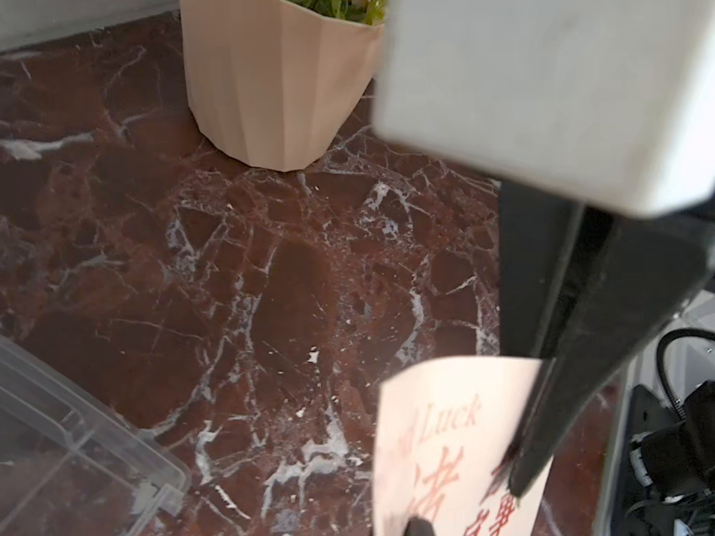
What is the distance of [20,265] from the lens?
0.367 meters

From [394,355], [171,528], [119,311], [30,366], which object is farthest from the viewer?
[394,355]

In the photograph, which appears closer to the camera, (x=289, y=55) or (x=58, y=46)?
(x=289, y=55)

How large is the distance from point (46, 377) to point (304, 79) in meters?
0.288

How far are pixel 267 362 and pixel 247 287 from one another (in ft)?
0.230

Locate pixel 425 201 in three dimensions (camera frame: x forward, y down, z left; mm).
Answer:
(590, -80, -91)

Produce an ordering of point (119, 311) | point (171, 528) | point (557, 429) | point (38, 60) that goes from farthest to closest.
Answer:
point (38, 60), point (119, 311), point (171, 528), point (557, 429)

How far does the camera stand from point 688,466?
0.417m

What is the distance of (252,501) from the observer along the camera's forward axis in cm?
33.1

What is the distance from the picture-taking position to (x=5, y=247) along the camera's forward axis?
1.215ft

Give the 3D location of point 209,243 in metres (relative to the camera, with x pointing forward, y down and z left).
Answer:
(0.437, -0.020, 0.134)

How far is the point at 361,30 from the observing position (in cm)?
37.8

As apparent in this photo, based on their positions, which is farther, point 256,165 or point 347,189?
point 347,189

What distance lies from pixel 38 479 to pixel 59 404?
0.046 m

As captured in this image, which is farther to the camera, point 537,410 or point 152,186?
point 152,186

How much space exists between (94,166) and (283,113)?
0.570 feet

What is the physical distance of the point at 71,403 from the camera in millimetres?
328

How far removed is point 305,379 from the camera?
397 millimetres

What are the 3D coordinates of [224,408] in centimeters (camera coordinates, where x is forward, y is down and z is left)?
(36.0, 10.3, 10.1)

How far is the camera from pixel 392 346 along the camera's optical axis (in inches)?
17.60

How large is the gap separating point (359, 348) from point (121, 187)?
0.837 feet

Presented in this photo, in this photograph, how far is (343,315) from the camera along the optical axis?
1.465ft

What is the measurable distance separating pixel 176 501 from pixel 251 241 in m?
0.223
